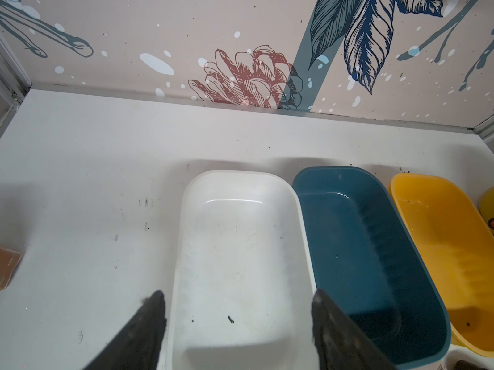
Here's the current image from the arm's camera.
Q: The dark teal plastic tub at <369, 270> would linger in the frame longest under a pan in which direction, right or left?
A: right
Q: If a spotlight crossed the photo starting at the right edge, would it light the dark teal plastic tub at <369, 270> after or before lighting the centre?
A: before
